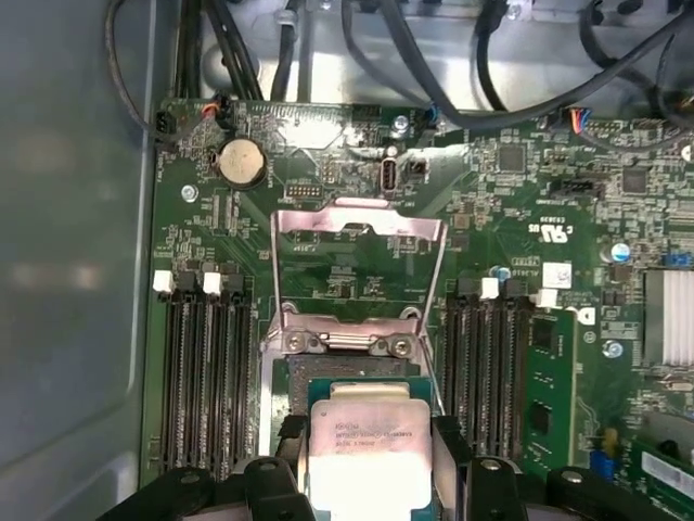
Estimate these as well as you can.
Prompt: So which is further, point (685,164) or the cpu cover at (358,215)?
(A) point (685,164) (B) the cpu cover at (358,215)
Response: A

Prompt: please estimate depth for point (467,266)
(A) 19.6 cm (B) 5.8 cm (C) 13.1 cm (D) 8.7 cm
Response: A

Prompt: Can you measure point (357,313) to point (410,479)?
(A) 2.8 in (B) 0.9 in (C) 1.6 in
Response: A

